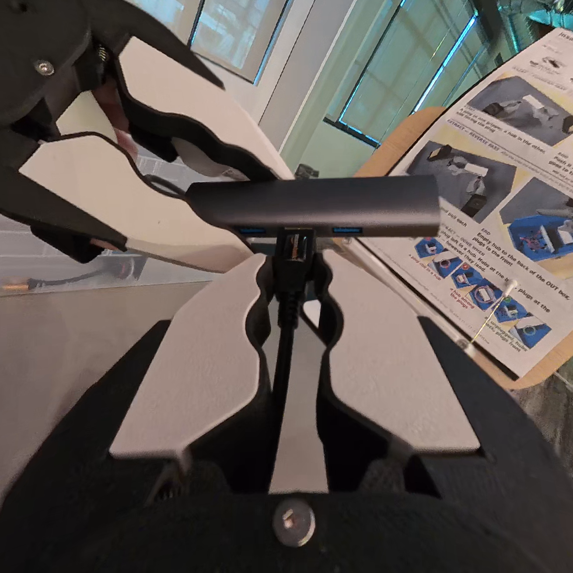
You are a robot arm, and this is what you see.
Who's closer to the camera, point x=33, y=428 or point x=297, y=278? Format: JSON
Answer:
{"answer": "point x=297, y=278"}
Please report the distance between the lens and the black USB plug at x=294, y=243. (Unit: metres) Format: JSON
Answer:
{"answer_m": 0.137}
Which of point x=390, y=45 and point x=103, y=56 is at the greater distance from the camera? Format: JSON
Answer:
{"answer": "point x=390, y=45"}
